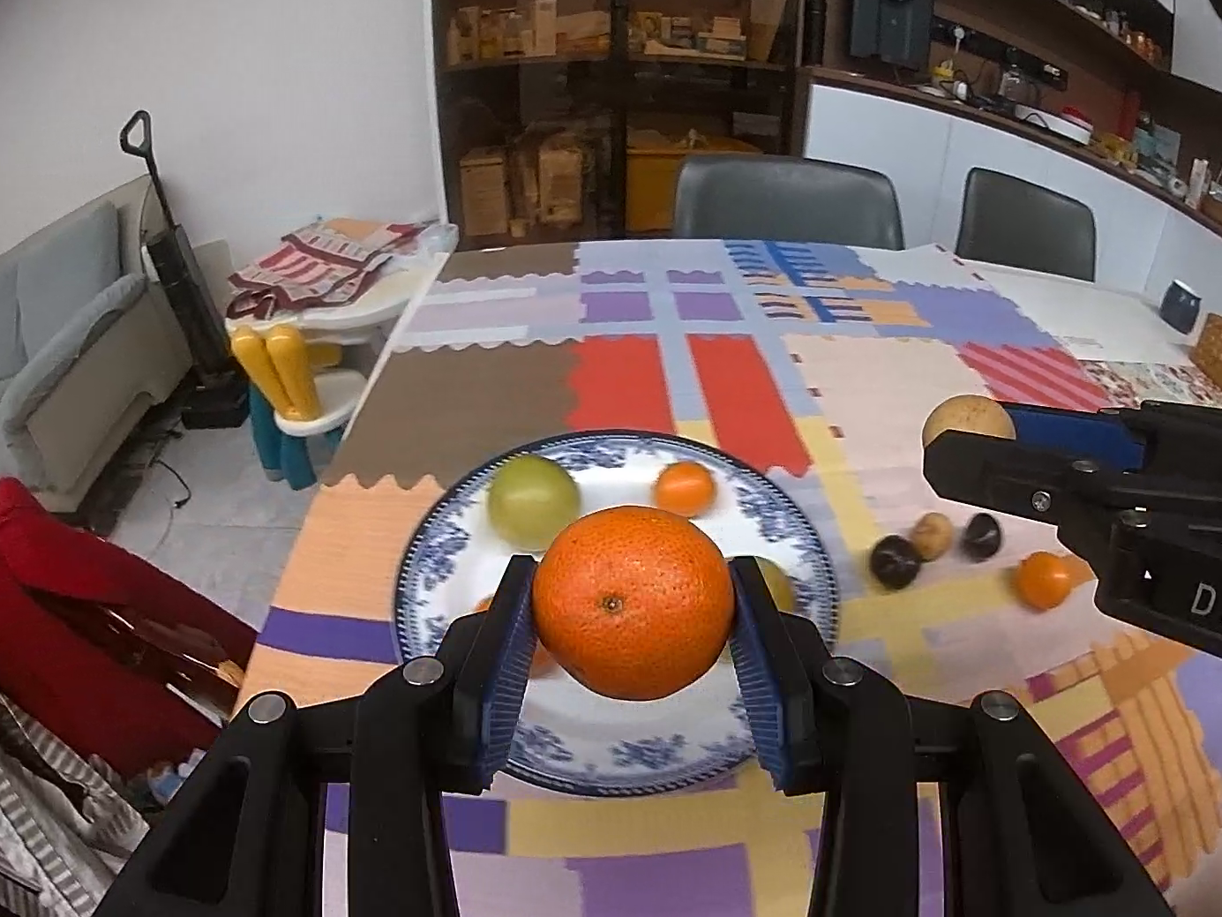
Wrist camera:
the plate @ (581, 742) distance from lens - 19.4cm
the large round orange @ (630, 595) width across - 4.0cm
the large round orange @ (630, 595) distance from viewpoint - 9.5cm
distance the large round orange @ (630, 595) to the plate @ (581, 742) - 13.9cm
